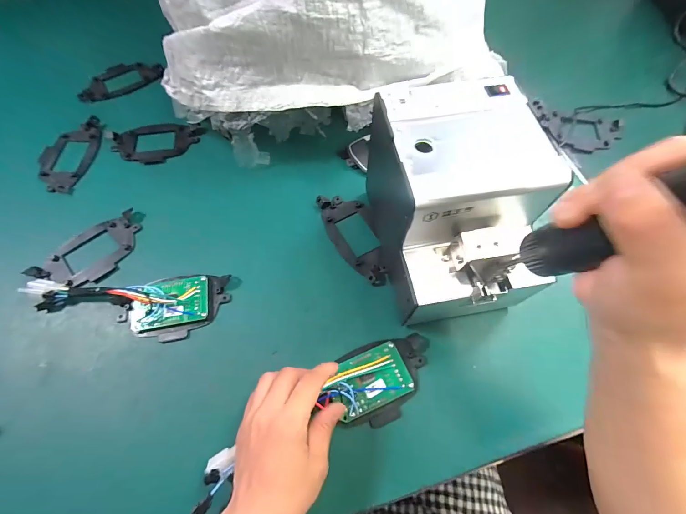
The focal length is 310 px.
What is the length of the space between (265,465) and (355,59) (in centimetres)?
38.8

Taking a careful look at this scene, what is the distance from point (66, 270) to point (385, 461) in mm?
392

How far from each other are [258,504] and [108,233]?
341mm

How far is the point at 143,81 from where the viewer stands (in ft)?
1.62

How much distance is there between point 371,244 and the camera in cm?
37.4

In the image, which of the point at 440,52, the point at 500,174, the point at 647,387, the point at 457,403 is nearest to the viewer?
the point at 647,387

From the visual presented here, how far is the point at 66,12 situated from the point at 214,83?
48.94 inches

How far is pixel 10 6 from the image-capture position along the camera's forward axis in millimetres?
907

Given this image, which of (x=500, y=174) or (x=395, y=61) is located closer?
(x=500, y=174)

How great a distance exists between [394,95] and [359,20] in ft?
0.39

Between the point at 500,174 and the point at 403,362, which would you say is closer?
the point at 500,174

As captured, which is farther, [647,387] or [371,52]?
[371,52]

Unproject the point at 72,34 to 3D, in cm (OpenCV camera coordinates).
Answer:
(-97.3, -80.2, 113.1)

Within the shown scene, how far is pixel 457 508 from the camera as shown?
0.39 m

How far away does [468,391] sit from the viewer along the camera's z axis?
30.2 cm

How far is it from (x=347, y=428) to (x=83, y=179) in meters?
0.45

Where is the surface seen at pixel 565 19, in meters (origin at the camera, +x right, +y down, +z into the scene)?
(0.500, -0.535, 0.708)

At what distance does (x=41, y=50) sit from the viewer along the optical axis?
1.07 m

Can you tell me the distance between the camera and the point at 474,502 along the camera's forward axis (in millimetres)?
394

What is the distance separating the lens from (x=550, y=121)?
17.58 inches

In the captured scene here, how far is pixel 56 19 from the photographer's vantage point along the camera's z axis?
105.7cm

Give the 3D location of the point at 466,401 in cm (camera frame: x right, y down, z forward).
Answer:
(11.7, 13.8, 29.9)

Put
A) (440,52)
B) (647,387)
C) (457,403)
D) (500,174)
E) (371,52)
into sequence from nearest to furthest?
(647,387) → (500,174) → (457,403) → (371,52) → (440,52)
